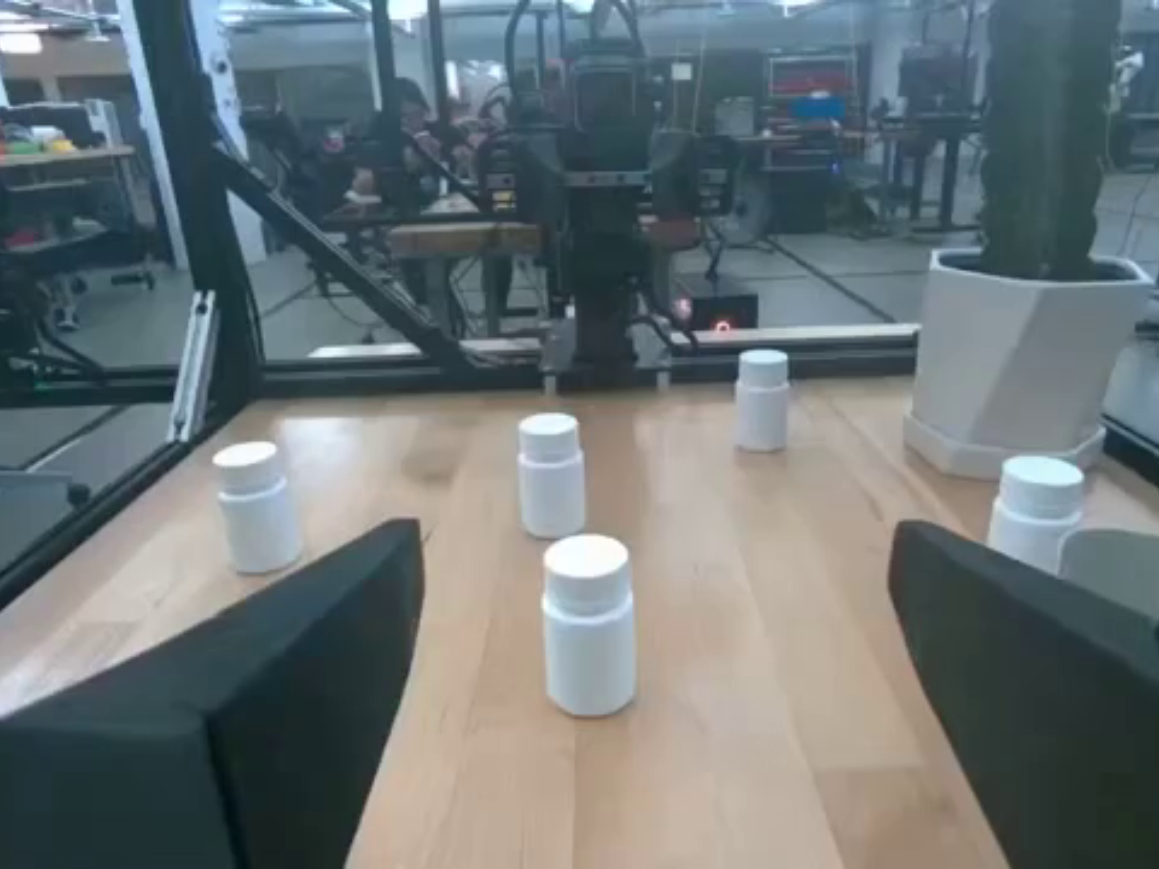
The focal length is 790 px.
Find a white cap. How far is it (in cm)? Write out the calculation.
Pixel: (585, 558)
Opposite edges: (546, 575), (628, 575)
Apparent size = 628 - 546 = 82 px
Real size ~ 3.4 cm
Depth = focal length * real size / apparent size = 790 * 3.4 / 82 = 32.8 cm
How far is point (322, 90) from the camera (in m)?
3.68
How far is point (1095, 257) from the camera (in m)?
0.52
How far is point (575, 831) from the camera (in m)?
0.29
